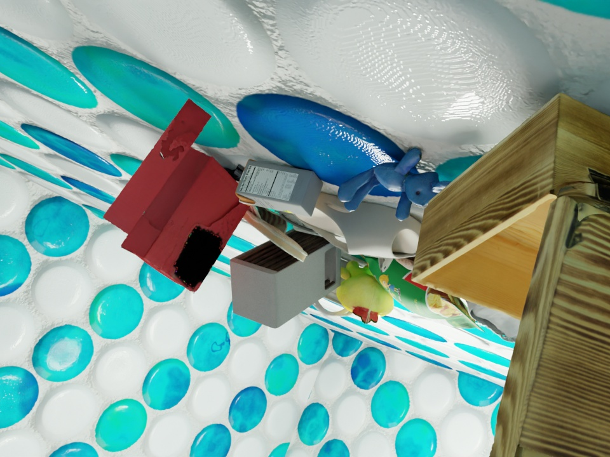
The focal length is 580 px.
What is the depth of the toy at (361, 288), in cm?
132.3
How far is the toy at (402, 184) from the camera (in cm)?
73.3
